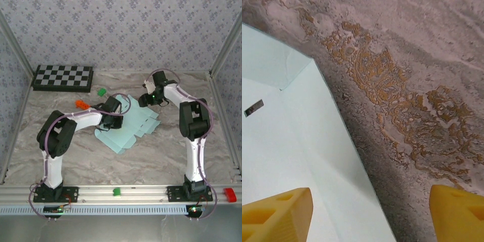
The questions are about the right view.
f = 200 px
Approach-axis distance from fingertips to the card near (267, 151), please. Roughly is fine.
5 cm.
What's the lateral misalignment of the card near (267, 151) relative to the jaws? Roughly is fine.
Left 8 cm.
